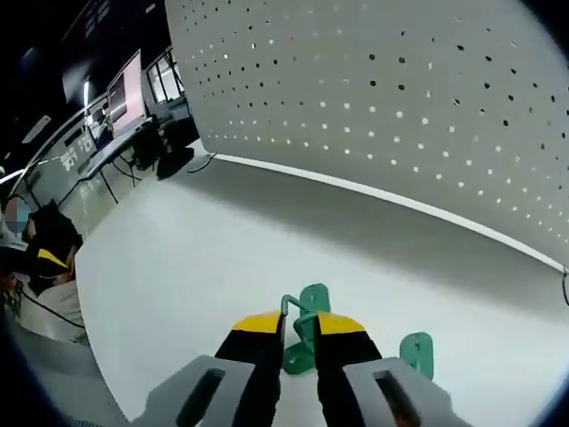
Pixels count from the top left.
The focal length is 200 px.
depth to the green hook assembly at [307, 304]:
13.9 centimetres
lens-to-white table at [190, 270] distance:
18.9 centimetres
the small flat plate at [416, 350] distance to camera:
9.1 centimetres
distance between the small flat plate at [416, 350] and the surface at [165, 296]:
23.0 centimetres
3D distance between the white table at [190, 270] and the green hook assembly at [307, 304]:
12.8 centimetres
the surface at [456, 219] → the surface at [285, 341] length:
21.9 centimetres
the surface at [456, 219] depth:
16.6 centimetres
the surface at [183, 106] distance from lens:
216.8 centimetres
